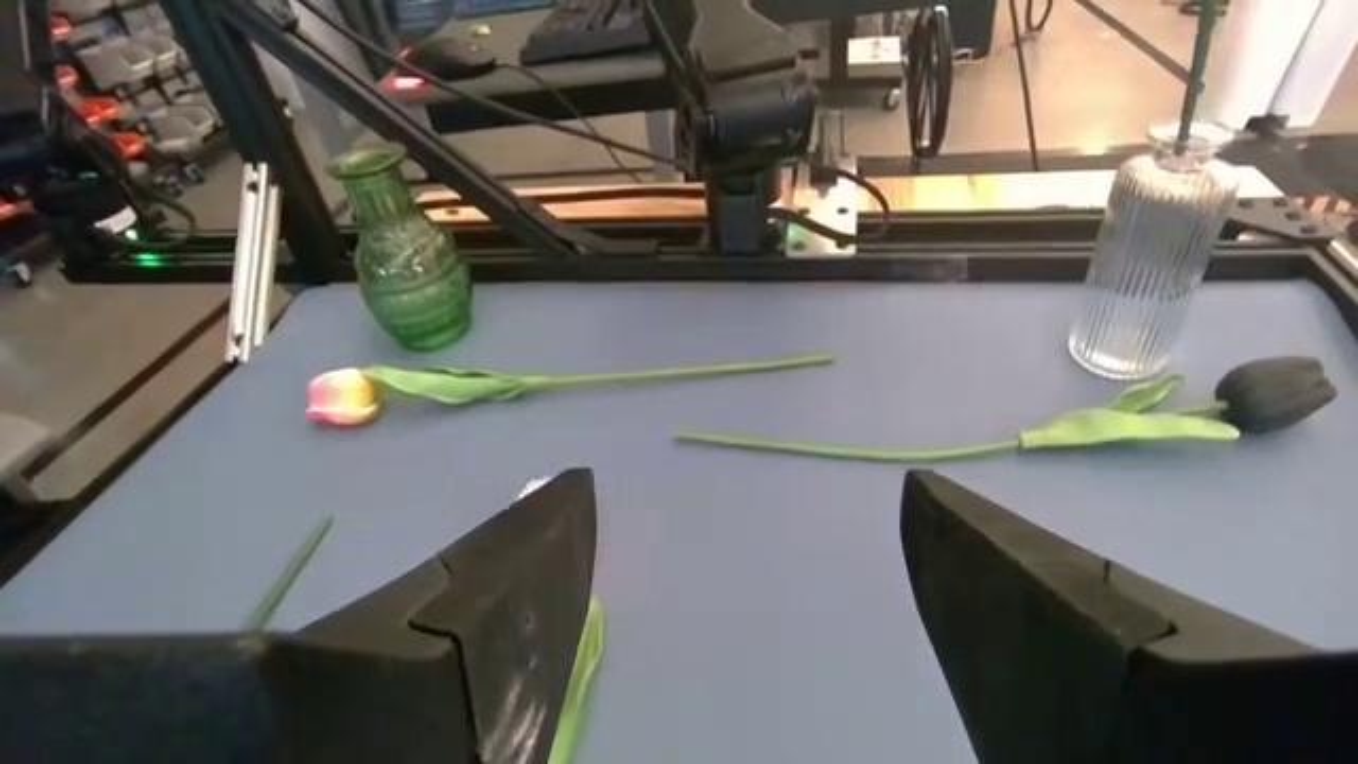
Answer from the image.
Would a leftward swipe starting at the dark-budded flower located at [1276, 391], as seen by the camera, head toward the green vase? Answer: Yes
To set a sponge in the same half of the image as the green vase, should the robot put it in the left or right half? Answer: Left
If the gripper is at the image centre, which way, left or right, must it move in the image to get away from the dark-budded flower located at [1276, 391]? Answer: Left
